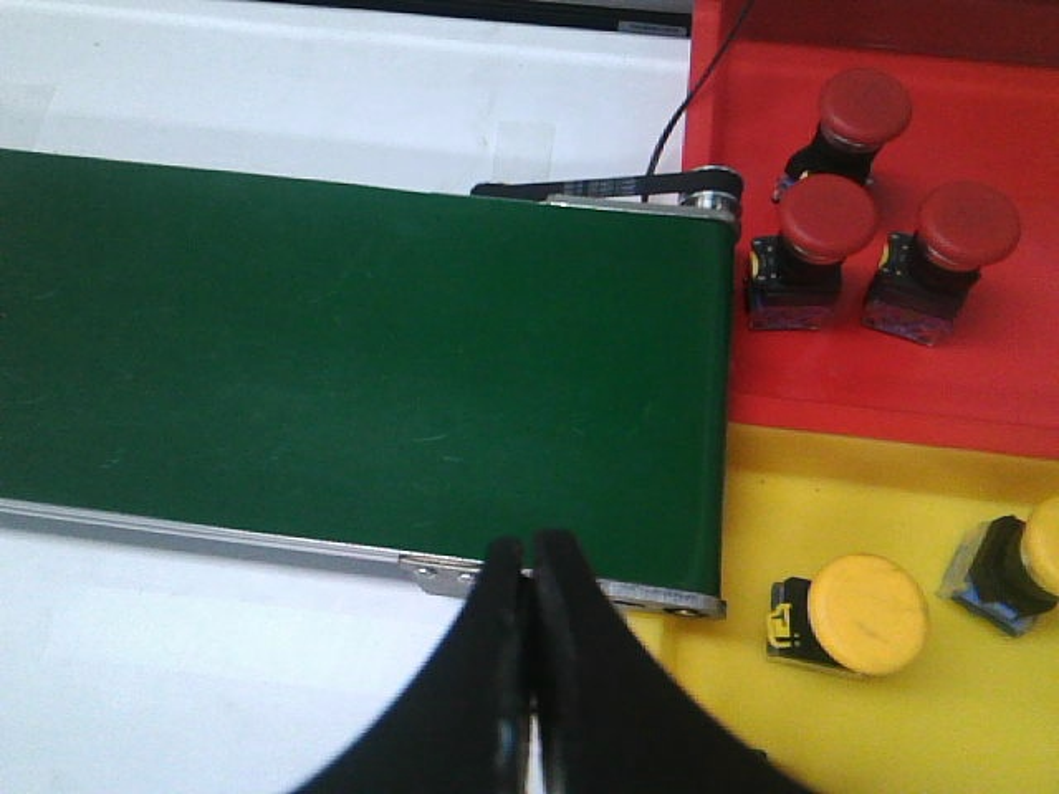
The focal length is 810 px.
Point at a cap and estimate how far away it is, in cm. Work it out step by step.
Position in the image: (866, 604)
Edge pixels: (828, 653), (907, 575)
Size in pixels = √((907 − 828)² + (653 − 575)²) = 111 px
Real size ≈ 3.7 cm
Depth = focal length × real size ÷ size in pixels = 810 × 3.7 ÷ 111 = 27.0 cm
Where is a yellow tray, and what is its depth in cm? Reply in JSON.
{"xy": [965, 720], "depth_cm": 31.7}
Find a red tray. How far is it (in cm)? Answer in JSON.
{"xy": [980, 389], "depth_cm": 37.0}
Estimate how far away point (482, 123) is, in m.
0.441
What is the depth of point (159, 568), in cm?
35.3
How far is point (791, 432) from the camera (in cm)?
33.5
